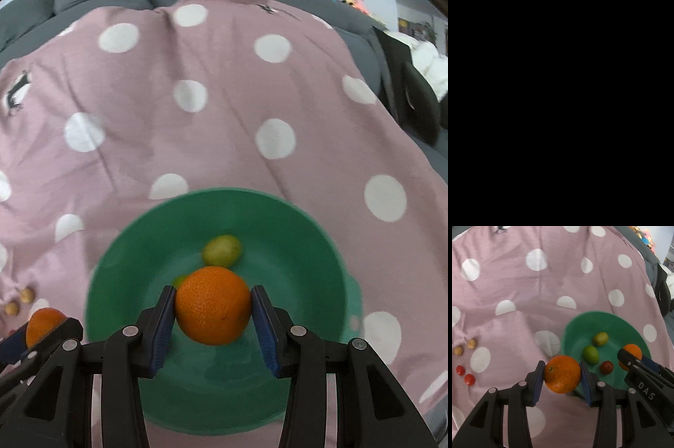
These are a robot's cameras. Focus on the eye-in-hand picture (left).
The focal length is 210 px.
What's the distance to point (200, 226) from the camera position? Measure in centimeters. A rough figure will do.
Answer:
23 cm
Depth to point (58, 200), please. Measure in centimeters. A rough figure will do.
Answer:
29 cm
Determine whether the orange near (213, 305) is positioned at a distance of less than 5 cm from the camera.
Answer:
nope
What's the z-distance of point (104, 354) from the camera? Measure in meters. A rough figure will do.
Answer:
0.06 m
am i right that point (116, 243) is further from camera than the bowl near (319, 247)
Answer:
yep
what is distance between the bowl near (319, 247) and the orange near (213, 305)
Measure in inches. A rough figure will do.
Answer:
4 in
